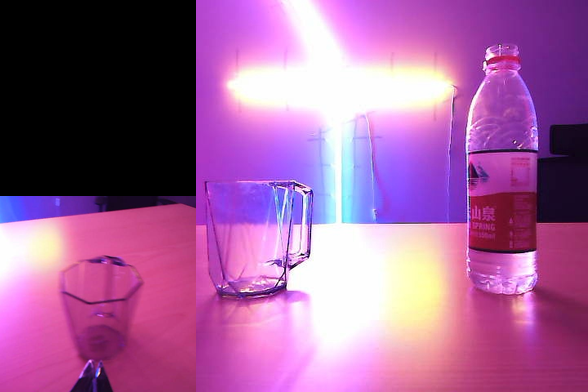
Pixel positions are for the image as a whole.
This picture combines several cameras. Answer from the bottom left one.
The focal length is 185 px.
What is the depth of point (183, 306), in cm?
30.6
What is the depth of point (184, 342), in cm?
24.8
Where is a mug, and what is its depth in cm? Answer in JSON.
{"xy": [100, 310], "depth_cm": 15.8}
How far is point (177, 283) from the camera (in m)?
0.357
